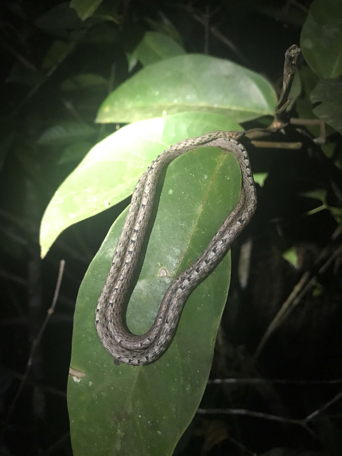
The distance of the small leaf at x=190, y=90 from the green leaf at x=119, y=168 is about 58 mm.
Of the spot at x=18, y=251 and the small leaf at x=190, y=90, the more distant from the viewpoint is the spot at x=18, y=251.
The camera depth at the green leaf at x=119, y=168 is 156 mm.
The depth of the spot at x=255, y=20 exceeds that of the spot at x=188, y=183 by 41 mm.
The camera is separated from the spot at x=159, y=96 by 176 mm.
The Euclidean distance from the spot at x=18, y=251 to the spot at x=159, y=96 measures 141 mm.
